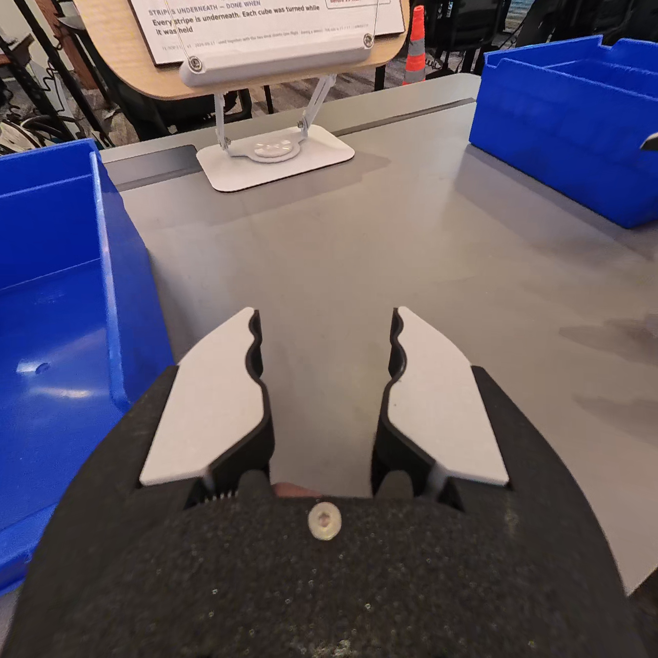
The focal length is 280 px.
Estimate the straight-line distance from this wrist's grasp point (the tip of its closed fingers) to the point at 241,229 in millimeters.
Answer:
240

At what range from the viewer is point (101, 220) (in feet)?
0.54

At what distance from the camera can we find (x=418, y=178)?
384 millimetres

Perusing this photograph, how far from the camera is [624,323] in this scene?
228mm

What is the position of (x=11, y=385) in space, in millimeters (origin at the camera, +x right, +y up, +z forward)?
(-246, -43, 214)

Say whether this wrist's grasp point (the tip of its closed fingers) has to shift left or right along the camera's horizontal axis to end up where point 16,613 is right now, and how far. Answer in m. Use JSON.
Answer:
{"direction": "left", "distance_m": 0.047}

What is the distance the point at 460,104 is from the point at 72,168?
660 millimetres

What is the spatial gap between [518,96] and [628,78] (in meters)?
0.20

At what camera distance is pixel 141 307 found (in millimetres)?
175

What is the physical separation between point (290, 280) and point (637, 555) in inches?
11.42

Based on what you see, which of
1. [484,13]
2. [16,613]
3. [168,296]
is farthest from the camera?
[484,13]

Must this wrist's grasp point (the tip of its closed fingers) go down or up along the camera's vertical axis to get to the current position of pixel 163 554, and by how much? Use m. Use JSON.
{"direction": "down", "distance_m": 0.046}

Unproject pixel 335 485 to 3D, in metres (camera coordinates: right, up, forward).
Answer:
(0.004, -0.095, 0.167)

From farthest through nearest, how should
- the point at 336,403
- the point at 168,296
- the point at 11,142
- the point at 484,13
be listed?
the point at 484,13
the point at 11,142
the point at 168,296
the point at 336,403

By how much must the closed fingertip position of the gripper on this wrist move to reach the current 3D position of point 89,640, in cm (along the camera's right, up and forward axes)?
(-3.1, -5.1, -10.6)

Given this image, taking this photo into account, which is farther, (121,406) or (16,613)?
(121,406)

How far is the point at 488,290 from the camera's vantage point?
0.839 ft

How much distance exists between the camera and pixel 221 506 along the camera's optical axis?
51 millimetres

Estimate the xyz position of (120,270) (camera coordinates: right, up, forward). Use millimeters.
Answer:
(-118, 33, 156)

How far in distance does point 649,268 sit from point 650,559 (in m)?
0.26

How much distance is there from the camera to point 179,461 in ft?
0.20

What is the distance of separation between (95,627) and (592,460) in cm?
23.7

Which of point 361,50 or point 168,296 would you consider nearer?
point 168,296

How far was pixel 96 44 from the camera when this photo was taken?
0.810 feet

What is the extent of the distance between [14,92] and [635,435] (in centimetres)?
305.4

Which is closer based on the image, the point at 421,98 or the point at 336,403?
the point at 336,403

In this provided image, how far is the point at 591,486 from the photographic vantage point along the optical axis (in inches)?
6.35
